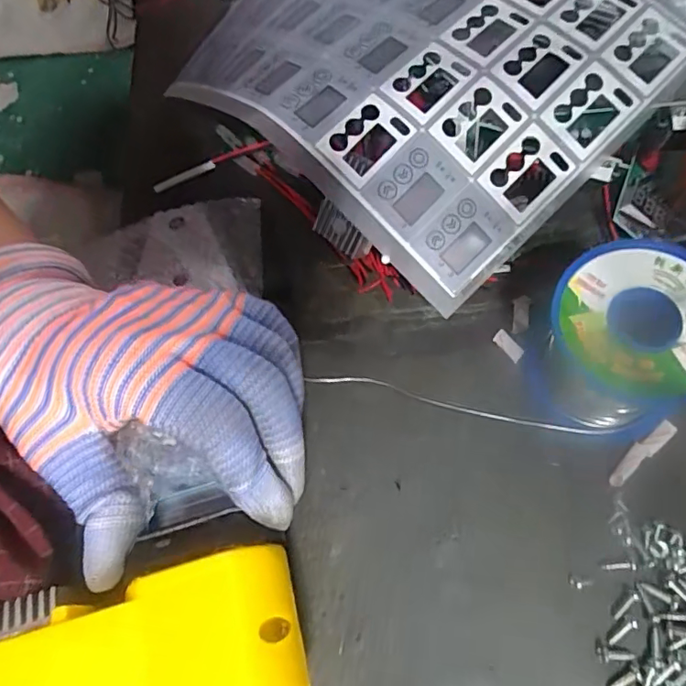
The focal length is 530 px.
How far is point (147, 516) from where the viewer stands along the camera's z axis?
199mm

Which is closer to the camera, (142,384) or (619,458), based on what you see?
(142,384)

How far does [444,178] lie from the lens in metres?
0.242

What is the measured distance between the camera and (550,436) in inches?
9.28

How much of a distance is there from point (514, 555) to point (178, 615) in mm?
133

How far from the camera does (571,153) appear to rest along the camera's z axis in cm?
24.3

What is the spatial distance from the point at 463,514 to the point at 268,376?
0.105 meters

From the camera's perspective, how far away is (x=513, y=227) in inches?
9.65

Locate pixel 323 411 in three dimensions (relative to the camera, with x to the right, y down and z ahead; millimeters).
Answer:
(-8, 32, 248)

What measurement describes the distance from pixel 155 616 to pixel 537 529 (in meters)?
0.151

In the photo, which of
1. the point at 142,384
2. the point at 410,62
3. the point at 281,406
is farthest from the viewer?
the point at 410,62

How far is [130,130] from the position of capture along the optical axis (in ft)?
5.462

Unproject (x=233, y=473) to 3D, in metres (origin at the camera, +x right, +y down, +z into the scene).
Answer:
(-0.038, 0.046, 0.189)

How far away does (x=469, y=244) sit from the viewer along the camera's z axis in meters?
0.249

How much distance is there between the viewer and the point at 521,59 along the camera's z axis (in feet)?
0.807

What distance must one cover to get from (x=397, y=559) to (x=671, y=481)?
0.401 feet

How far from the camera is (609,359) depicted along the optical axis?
0.185 m

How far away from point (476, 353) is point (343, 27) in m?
0.180

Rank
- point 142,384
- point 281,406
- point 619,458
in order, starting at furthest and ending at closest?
1. point 619,458
2. point 281,406
3. point 142,384

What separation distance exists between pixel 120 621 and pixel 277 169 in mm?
238

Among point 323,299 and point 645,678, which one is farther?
point 323,299

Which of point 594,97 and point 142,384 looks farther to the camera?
point 594,97

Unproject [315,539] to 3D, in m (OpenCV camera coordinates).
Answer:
(-0.011, 0.085, 0.229)
